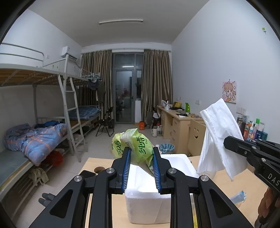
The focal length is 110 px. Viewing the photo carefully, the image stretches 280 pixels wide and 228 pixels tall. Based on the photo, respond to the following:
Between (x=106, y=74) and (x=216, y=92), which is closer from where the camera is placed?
(x=216, y=92)

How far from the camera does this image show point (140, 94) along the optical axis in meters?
3.602

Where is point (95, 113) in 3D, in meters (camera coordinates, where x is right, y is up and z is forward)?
(-1.351, 0.247, 3.014)

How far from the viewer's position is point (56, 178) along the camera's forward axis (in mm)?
997

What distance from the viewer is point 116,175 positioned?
2.86 inches

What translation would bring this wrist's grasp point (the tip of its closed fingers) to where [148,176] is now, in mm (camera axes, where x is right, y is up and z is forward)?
(25, -147, 196)

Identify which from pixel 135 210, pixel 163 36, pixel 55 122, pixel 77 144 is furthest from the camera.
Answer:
pixel 163 36

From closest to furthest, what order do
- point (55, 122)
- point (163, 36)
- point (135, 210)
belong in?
1. point (135, 210)
2. point (55, 122)
3. point (163, 36)

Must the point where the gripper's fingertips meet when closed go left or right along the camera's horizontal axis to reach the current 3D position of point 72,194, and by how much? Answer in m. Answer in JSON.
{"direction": "left", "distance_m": 0.042}

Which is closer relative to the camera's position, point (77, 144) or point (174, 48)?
point (77, 144)

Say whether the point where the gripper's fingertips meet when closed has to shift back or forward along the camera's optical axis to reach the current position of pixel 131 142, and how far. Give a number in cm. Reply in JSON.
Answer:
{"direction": "back", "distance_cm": 2.7}

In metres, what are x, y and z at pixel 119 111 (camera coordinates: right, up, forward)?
(-0.758, 0.357, 3.715)

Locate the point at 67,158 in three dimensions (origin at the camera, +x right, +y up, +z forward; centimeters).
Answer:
(-131.4, -64.8, 151.6)

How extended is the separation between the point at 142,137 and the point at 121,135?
0.027m

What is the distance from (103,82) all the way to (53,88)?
1646 millimetres

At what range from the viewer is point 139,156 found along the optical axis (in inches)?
3.99

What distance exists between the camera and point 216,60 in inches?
45.98

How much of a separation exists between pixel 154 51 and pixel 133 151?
389.5 cm

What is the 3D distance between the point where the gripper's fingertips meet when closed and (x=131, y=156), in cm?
2.7

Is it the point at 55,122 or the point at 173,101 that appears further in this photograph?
the point at 173,101

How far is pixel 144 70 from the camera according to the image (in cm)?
327.8

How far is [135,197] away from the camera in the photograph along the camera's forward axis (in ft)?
0.545

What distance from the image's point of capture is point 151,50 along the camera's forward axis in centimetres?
310.0

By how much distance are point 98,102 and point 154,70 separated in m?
2.101

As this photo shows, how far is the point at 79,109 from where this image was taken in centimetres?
293.3

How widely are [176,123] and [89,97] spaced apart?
3010mm

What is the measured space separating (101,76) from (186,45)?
2.782 meters
